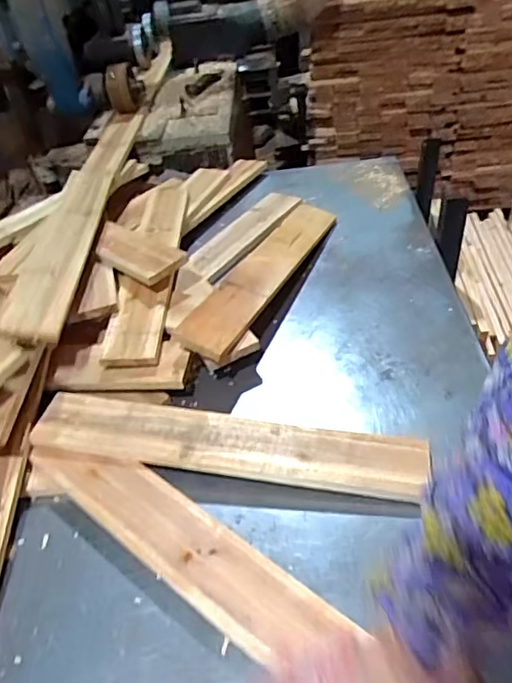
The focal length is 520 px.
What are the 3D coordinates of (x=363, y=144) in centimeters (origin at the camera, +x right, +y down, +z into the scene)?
(39.2, -71.5, 190.4)

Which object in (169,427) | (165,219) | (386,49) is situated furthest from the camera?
(386,49)

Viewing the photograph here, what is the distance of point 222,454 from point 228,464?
15 millimetres

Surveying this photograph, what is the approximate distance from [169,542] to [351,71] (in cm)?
170.2

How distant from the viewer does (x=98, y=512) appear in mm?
586

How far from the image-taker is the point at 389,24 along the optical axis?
165.5cm

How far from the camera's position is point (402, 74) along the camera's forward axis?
1.718m

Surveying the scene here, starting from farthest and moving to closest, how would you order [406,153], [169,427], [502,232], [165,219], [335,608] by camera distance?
[406,153], [502,232], [165,219], [169,427], [335,608]

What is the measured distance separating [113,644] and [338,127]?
179.6 cm

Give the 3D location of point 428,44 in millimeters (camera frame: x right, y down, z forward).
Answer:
(543, -934, 1647)

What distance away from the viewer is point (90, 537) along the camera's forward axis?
593 mm

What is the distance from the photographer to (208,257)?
975 mm

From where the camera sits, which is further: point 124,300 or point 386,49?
point 386,49

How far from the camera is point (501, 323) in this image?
99.8cm

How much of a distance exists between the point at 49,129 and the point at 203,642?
125.2cm

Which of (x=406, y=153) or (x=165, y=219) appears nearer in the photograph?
(x=165, y=219)

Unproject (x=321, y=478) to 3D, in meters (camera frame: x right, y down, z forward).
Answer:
(0.074, 0.155, 0.593)

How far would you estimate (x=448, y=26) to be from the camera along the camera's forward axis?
5.272ft

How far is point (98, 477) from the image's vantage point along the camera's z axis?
61.7 centimetres

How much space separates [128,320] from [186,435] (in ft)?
0.718

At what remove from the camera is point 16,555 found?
588mm

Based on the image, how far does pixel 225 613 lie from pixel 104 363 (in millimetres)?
368

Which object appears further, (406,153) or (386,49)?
(406,153)
